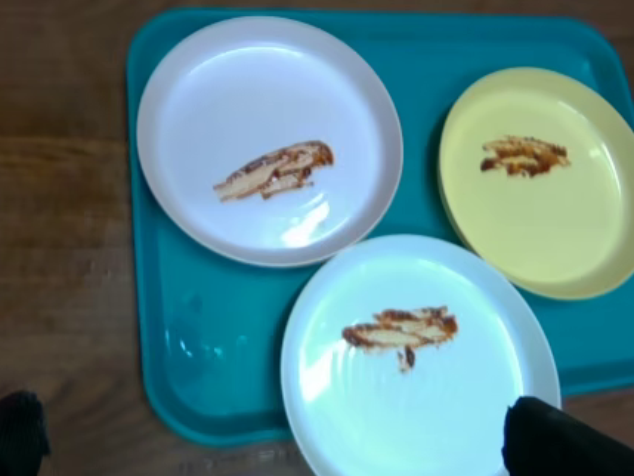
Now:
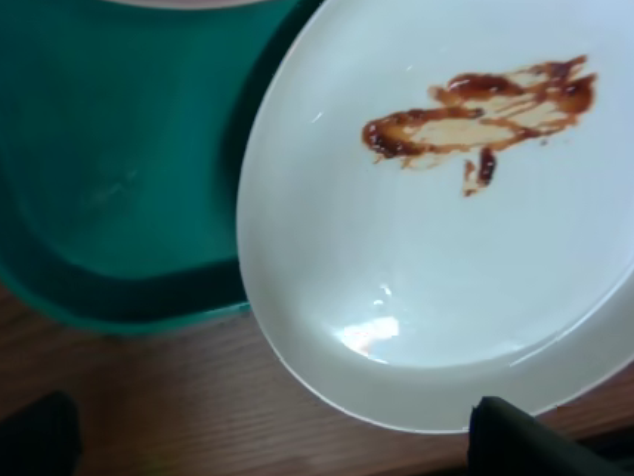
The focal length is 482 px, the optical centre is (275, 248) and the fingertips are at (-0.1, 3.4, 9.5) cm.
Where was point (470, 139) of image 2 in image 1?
[397, 340]
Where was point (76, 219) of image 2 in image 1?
[191, 374]
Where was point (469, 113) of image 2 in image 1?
[394, 327]
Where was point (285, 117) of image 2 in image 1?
[305, 319]
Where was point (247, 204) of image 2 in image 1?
[283, 361]
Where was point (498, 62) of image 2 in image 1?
[404, 305]
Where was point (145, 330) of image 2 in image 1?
[217, 444]
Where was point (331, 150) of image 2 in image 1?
[327, 340]
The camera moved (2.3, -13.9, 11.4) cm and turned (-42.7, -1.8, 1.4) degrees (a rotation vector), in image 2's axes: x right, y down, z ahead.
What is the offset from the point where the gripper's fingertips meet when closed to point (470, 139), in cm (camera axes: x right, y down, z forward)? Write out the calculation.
Same point in image 1: (397, 340)
Lens distortion: small
With the camera's turn undone = (397, 340) rotated by (42.7, 1.8, -1.4) degrees = (433, -57)
Parallax in y = -57 - 139 = -196 px
Pixels from centre = -57 - 248 = -305 px
Depth = (focal length * move down - pixels from centre * move ahead) / parallax = (482 * (-13.9) - (-305) * 11.4) / (-196) = (-6699.8 - (-3477)) / (-196) = -3222.8 / (-196) = 16.4 cm
Right of the camera = (x - centre x) * depth / focal length = (470 - 275) * 16.4 / 482 = 6.6 cm
Down from the camera = (y - centre y) * depth / focal length = (139 - 248) * 16.4 / 482 = -3.7 cm
Offset = (right, down, depth) - fingertips = (6.6, -3.7, 16.4) - (-0.1, 3.4, 9.5) = (6.7, -7.1, 6.9) cm
If I closed now, would that point be between the fingertips? no
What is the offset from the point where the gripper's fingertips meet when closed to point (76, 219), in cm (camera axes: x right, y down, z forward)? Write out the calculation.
Same point in image 1: (191, 374)
Lens distortion: small
With the camera's turn undone = (191, 374) rotated by (42.7, 1.8, -1.4) degrees = (199, -6)
Parallax in y = -6 - 219 = -225 px
Pixels from centre = -6 - 248 = -254 px
Depth = (focal length * move down - pixels from centre * move ahead) / parallax = (482 * (-13.9) - (-254) * 11.4) / (-225) = (-6699.8 - (-2895.6)) / (-225) = -3804.2 / (-225) = 16.9 cm
Right of the camera = (x - centre x) * depth / focal length = (76 - 275) * 16.9 / 482 = -7.0 cm
Down from the camera = (y - centre y) * depth / focal length = (219 - 248) * 16.9 / 482 = -1.0 cm
Offset = (right, down, depth) - fingertips = (-7.0, -1.0, 16.9) - (-0.1, 3.4, 9.5) = (-6.9, -4.4, 7.4) cm
If I closed now, would that point be between the fingertips? no
